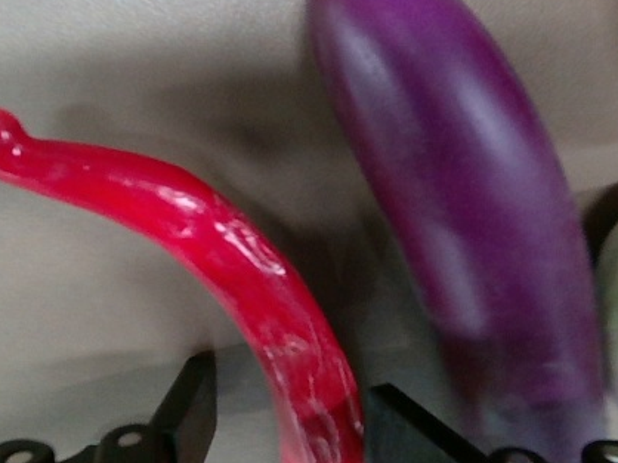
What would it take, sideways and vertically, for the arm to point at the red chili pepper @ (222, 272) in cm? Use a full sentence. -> Relative to where the gripper currently aims, the red chili pepper @ (222, 272) lies 1.3 cm to the left and 4.5 cm up.
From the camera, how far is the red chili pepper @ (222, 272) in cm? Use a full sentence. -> From the lens, the red chili pepper @ (222, 272) is about 12.1 cm away.
